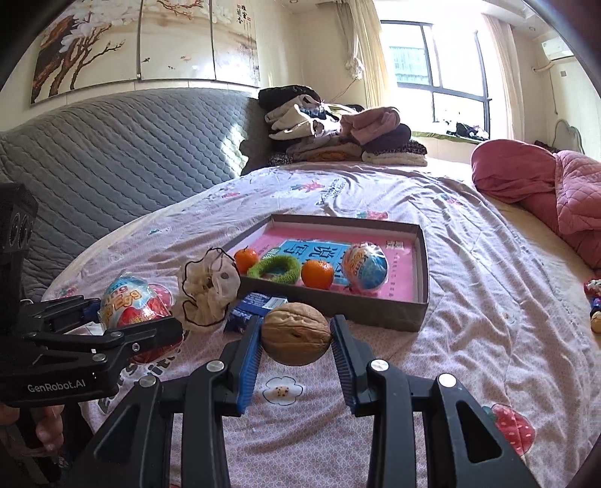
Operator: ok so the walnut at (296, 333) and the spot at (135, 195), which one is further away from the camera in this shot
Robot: Of the walnut at (296, 333) and the spot at (135, 195), the more distant from the viewpoint is the spot at (135, 195).
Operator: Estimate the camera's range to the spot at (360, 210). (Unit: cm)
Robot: The spot at (360, 210) appears at a camera distance of 53.0cm.
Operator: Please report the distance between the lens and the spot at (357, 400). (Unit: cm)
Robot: From where the picture was taken, the spot at (357, 400) is about 6.6cm away.
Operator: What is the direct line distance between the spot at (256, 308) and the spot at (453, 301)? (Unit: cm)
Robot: A straight line from the spot at (256, 308) to the spot at (453, 301) would be 23.0cm long.
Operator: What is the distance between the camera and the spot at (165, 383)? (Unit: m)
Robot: The camera sees the spot at (165, 383) at a depth of 0.068m.
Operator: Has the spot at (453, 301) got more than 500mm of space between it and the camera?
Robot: no
